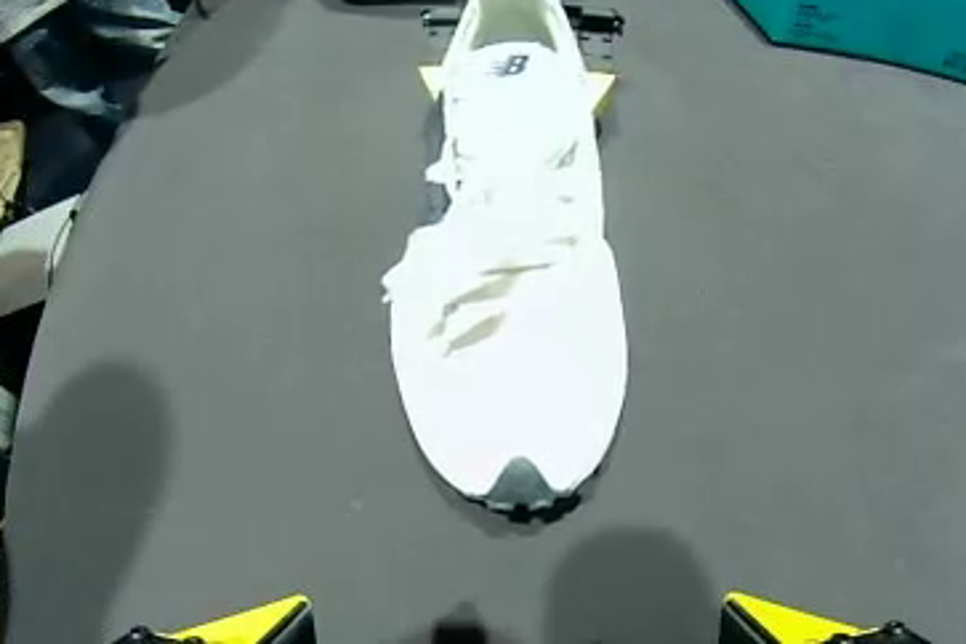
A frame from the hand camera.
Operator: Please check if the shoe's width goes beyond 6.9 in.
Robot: no
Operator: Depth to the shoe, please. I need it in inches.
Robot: 8.2 in
